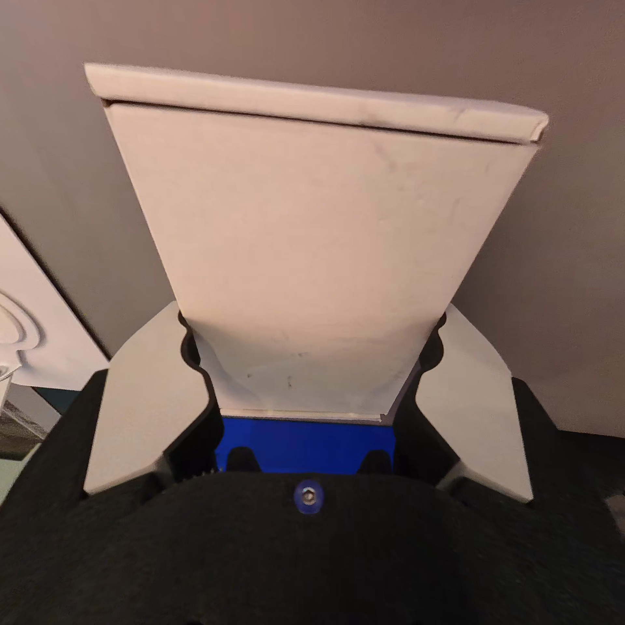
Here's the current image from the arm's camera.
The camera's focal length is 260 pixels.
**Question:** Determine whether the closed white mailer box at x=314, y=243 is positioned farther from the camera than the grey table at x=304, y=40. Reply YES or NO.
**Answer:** NO.

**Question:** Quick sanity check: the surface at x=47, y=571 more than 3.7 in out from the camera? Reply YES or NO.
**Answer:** NO.

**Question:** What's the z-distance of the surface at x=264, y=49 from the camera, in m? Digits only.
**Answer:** 0.113

